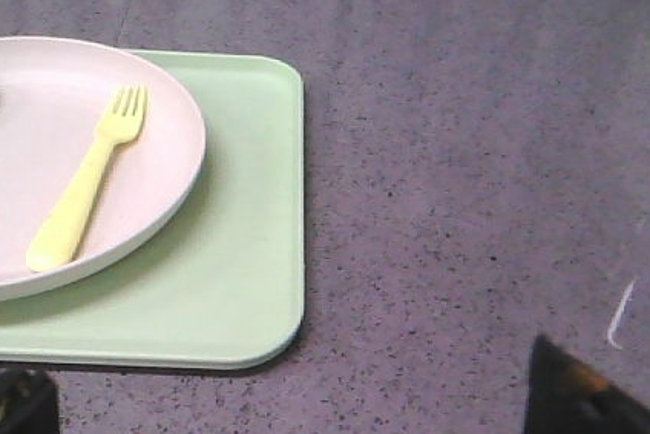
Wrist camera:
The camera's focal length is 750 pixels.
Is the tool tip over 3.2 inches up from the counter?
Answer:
yep
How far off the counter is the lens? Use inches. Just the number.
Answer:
10.8
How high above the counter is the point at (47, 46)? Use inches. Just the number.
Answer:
1.0
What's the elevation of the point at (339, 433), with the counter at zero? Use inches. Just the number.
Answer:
0.0
